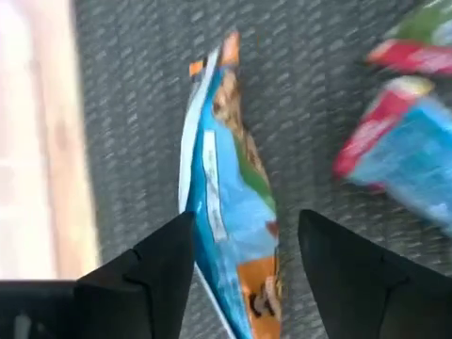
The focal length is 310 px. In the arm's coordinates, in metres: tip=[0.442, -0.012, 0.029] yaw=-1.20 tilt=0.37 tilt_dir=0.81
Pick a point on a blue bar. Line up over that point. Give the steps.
Blue bar: at (229, 198)
Spot straight below the gripper: (249, 225)
Gap right in the image ≈ -0.007 m
Gap up in the image ≈ 0.010 m
Image right, in the arm's axes = (cos(yaw), sin(yaw)) = (cos(-1.20), sin(-1.20)) = (0.362, -0.932)
Image up, in the arm's axes = (-sin(yaw), cos(yaw)) = (0.932, 0.362)
Move = gap right × image right + gap up × image up = -0.007 × (0.362, -0.932) + 0.010 × (0.932, 0.362) = (0.007, 0.010) m
New position = tip + move = (0.442, -0.012) + (0.007, 0.010) = (0.449, -0.002) m
Length of the move = √(0.007² + 0.010²) = 0.012 m
Already lined up (within 0.02 m)? 0.012 < 0.02, so yes
